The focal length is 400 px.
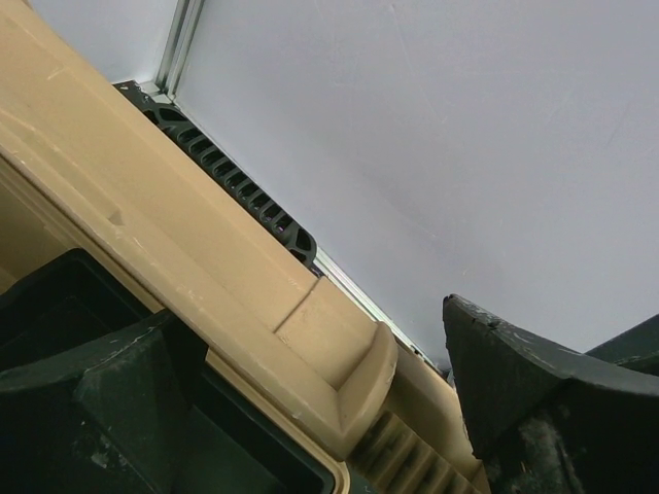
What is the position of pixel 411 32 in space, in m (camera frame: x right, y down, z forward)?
(0.097, -0.264, 0.481)

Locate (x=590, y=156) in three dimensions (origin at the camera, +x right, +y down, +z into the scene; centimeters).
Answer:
(29.4, -10.6, 45.0)

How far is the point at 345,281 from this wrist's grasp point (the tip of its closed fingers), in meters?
0.554

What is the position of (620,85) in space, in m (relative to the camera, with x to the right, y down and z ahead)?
(0.297, -0.169, 0.407)

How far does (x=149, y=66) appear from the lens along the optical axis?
0.661 metres

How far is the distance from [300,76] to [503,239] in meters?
0.372

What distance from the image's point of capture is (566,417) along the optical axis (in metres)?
0.071

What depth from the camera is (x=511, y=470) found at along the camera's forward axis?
0.303ft

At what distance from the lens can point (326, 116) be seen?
596 mm

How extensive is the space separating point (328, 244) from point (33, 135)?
2.063 ft

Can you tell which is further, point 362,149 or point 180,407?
point 362,149

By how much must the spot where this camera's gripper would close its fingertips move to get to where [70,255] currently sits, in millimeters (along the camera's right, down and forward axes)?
(-198, -15, 155)

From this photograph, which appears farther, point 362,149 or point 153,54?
point 153,54

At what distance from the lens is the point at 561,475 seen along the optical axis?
0.073 metres

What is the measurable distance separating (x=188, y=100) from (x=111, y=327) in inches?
20.30

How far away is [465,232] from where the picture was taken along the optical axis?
57.7cm

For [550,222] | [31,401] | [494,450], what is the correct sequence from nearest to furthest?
1. [31,401]
2. [494,450]
3. [550,222]

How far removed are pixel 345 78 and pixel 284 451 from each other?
0.464m

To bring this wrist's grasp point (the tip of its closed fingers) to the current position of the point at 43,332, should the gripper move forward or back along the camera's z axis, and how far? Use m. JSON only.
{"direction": "forward", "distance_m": 0.157}

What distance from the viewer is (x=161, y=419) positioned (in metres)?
0.105

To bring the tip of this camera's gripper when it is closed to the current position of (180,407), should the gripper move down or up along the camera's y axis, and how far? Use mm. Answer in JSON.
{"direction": "down", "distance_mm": 27}

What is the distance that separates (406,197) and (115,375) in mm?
548

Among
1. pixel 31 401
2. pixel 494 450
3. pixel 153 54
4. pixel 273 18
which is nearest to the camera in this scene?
pixel 31 401

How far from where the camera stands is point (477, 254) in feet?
1.925

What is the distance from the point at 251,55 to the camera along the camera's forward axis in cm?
60.6

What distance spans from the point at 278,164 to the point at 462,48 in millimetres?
342

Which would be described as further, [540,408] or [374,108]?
[374,108]
